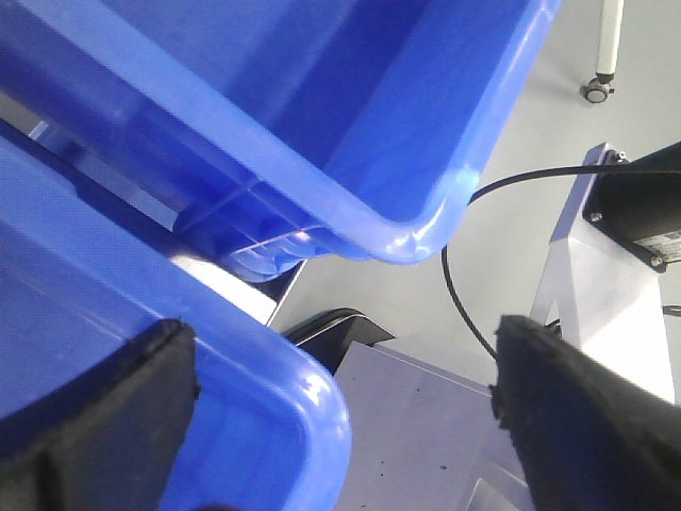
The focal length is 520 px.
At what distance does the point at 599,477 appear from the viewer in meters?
0.08

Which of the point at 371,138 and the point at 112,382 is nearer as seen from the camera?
the point at 112,382

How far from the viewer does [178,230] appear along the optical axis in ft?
0.98

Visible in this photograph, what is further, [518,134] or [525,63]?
[518,134]

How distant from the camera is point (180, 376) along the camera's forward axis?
0.342ft

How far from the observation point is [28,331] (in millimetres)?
268

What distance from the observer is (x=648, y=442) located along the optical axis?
67mm

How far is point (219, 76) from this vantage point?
13.17 inches

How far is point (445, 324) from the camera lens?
49.14 inches

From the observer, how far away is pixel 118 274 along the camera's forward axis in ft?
0.48

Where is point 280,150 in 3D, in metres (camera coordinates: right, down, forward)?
(-0.020, -0.027, 0.175)

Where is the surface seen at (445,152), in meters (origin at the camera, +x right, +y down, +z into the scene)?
(0.042, -0.032, 0.210)

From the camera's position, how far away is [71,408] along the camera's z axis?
0.244ft

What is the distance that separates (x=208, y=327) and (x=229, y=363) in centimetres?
1.3

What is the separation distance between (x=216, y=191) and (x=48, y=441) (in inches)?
6.33

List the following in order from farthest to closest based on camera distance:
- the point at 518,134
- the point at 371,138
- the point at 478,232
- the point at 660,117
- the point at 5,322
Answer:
the point at 660,117, the point at 518,134, the point at 478,232, the point at 371,138, the point at 5,322

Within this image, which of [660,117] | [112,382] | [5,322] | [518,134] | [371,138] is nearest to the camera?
[112,382]

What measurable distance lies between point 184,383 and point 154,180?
15.7 centimetres

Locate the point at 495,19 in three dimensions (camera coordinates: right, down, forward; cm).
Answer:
(7.6, -10.4, 25.9)

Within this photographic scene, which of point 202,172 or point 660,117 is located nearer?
point 202,172

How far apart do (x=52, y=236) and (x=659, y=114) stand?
1858 mm

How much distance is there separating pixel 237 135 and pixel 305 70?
0.691 feet

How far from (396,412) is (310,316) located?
1.366ft
